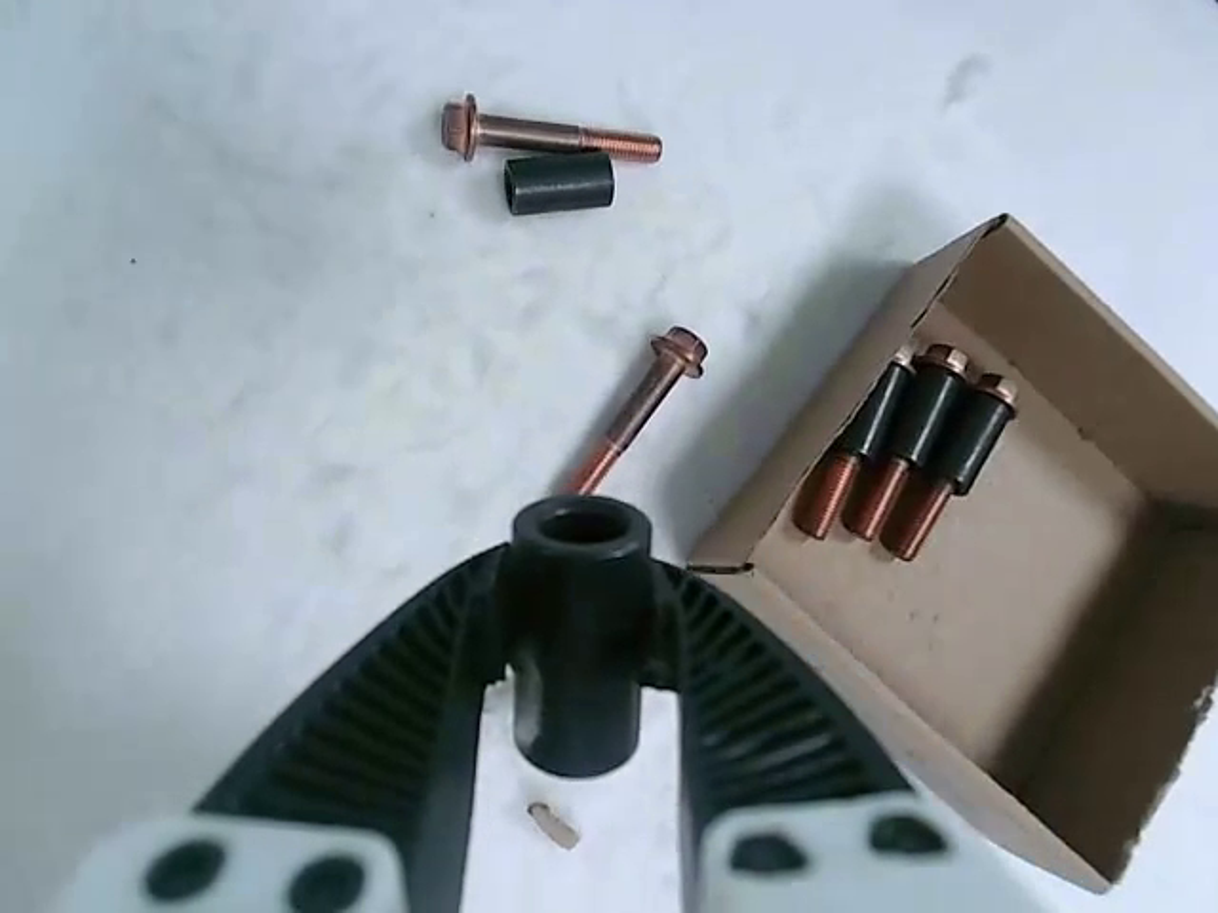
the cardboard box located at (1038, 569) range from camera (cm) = 31.2
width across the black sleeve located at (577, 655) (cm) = 2.2
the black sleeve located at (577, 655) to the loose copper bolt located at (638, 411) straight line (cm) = 16.5
